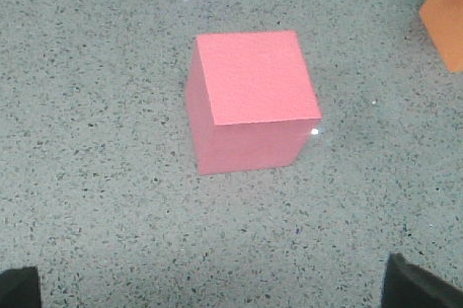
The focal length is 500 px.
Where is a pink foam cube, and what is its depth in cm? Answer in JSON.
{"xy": [252, 106], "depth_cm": 26.0}
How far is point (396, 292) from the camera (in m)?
0.097
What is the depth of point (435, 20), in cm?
37.7
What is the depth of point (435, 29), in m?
0.378
